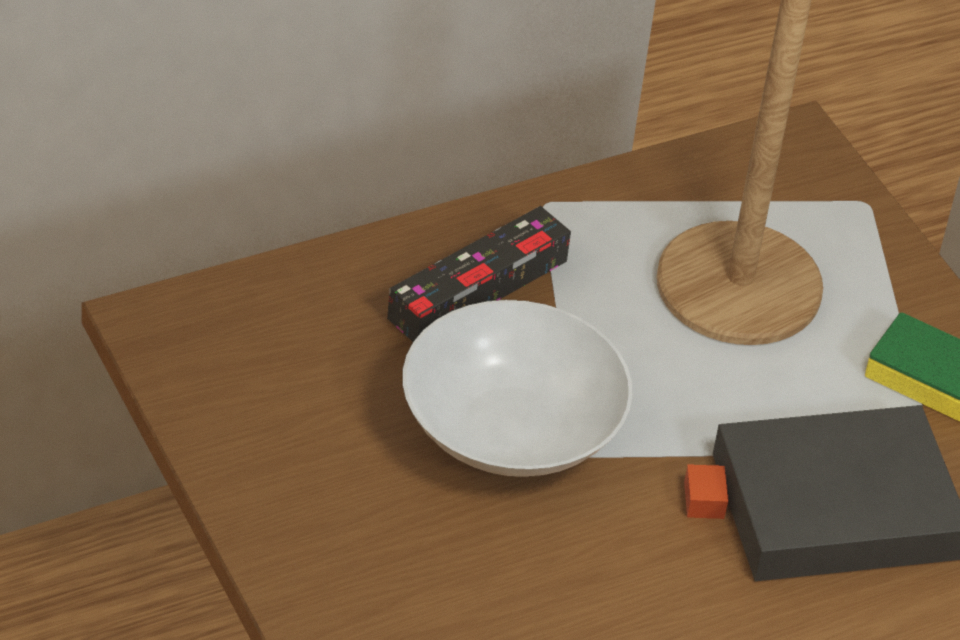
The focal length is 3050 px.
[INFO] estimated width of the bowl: 0.6 ft
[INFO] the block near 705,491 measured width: 0.1 ft
